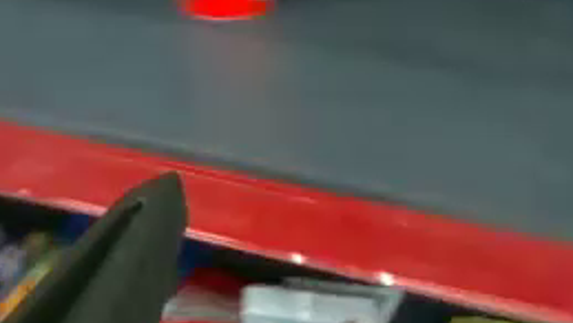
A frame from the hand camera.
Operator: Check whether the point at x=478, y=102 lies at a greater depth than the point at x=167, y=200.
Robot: Yes
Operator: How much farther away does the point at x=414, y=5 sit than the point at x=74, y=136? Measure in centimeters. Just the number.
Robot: 13.2
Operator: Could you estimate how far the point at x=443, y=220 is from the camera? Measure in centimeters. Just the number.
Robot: 34.9
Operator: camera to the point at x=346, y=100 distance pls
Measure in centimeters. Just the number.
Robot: 44.6
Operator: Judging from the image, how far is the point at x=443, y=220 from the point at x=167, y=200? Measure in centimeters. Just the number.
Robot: 24.6
